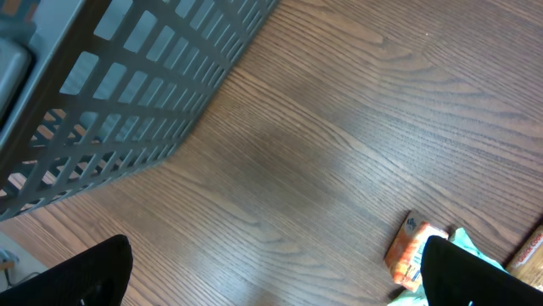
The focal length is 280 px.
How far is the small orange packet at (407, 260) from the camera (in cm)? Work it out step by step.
Physical size ≈ 7.4 cm
Edge pixels: (395, 282), (429, 223)
Apparent size = √((429 − 395)² + (282 − 223)²) = 68 px
Distance from the camera = focal length × physical size / apparent size = 280 × 7.4 / 68 = 30.5 cm
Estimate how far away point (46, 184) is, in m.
0.19
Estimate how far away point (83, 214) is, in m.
0.42
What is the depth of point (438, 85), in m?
0.33
